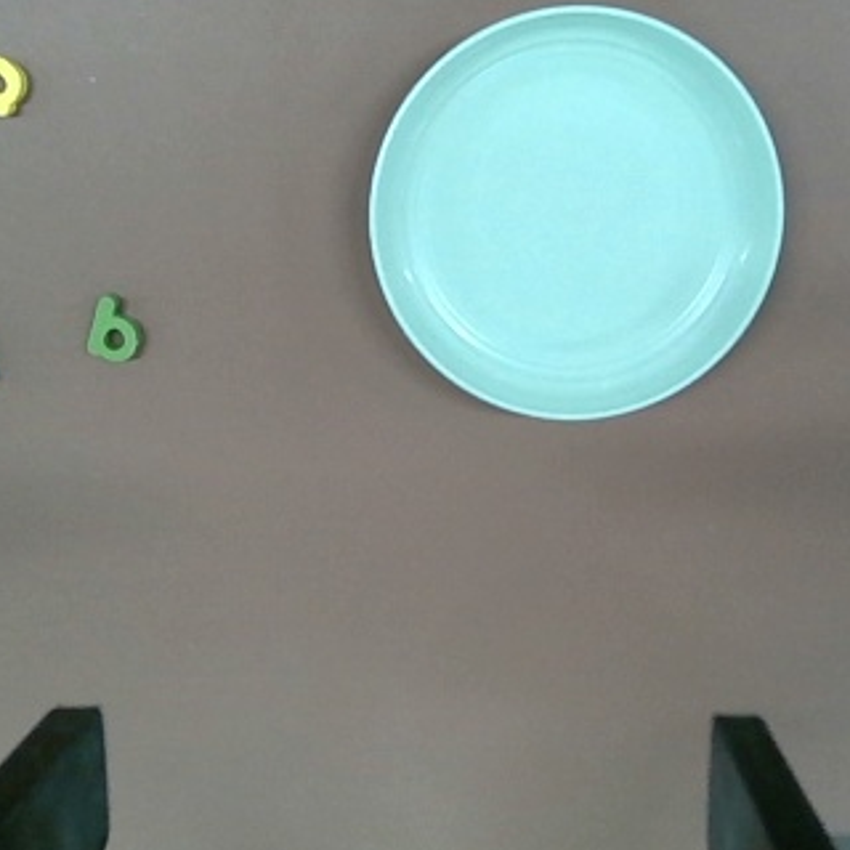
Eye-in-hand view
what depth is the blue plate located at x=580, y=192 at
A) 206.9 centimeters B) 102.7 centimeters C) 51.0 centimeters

C) 51.0 centimeters

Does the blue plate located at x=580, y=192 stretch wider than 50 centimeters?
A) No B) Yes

A) No

